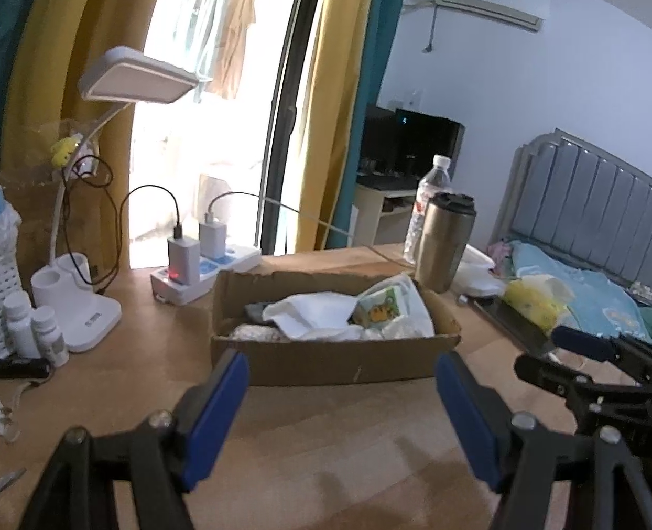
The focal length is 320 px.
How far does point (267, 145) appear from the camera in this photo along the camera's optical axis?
1.287 metres

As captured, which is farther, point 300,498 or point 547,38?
point 547,38

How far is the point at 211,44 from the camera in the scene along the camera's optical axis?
4.070 ft

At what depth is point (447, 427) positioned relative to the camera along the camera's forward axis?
278mm

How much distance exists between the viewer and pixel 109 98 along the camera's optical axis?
18.1cm

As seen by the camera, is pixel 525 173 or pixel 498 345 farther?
pixel 525 173

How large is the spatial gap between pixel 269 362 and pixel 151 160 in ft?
6.074

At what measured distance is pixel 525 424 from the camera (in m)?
0.069

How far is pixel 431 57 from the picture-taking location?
73.17 inches

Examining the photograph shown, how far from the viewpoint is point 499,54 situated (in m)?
1.646

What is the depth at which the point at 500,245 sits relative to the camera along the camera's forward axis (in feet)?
6.094

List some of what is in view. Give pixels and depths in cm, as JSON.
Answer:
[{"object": "shallow cardboard box", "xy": [336, 358], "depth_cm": 29.2}, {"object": "white folded cloth", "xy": [313, 314], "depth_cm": 31.7}]

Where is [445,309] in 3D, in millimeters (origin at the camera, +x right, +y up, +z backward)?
(141, -51, -358)

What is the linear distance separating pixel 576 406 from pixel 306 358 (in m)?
0.225

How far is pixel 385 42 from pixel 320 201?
3.588ft

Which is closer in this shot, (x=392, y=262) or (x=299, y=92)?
(x=392, y=262)

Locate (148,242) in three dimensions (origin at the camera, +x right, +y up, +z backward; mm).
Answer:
(-1286, 170, -2066)

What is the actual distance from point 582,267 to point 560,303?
1.958m
